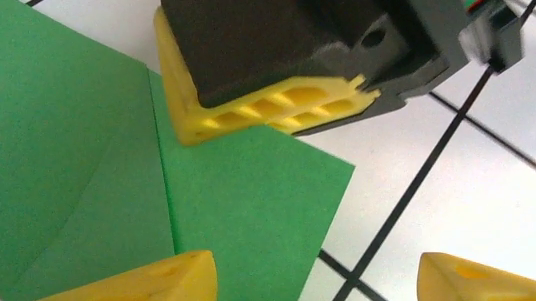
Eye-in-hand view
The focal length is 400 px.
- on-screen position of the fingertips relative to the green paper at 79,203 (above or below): below
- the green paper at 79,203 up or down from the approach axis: down
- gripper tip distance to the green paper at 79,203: 0.110 m
